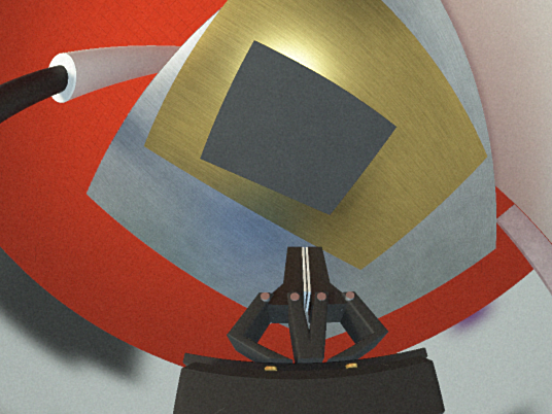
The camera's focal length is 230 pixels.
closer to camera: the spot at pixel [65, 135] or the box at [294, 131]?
Closer: the box at [294, 131]
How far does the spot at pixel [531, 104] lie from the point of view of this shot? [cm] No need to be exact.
It's roughly 26 cm from the lens.
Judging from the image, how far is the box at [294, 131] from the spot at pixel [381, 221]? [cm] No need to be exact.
Around 27 cm.
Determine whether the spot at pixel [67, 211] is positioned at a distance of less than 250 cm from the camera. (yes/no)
yes
